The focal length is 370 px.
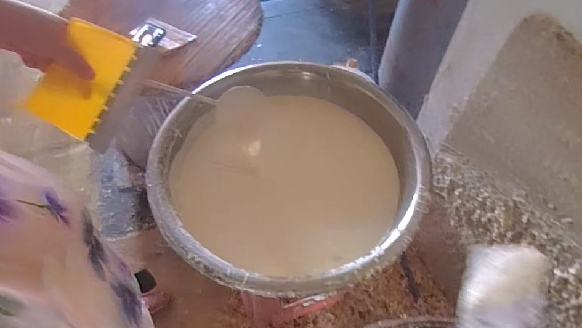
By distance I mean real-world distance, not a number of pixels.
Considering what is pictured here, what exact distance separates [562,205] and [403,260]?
65.5cm

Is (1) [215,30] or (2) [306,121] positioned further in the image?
(1) [215,30]

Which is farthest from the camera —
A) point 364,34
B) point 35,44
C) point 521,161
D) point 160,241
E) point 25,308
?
point 364,34

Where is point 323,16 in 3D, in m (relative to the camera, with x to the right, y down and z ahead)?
(0.185, -0.846, 2.147)

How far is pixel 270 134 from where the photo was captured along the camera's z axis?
1.00 m

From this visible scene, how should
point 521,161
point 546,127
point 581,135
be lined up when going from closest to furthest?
1. point 581,135
2. point 546,127
3. point 521,161

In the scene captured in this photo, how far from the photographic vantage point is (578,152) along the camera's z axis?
67.1 centimetres

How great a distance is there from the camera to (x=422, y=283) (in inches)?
51.49

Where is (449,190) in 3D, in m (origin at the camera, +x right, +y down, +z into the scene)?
(0.469, 0.078, 1.084)

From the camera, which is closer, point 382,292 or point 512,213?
point 512,213

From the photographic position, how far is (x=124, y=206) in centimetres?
149.5

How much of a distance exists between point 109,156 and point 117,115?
1.837ft

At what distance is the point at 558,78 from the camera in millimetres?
677

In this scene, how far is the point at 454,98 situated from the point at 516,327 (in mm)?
645

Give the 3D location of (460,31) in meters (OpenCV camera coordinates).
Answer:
(0.414, -0.324, 0.908)

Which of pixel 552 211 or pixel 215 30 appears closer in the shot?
pixel 552 211

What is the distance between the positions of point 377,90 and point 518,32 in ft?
0.98

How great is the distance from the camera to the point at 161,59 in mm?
1045

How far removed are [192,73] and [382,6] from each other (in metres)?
1.41

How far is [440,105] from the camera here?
3.533 ft

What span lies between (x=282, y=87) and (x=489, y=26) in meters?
0.50

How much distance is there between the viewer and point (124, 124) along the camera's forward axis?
3.814ft

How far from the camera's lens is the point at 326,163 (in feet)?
3.20
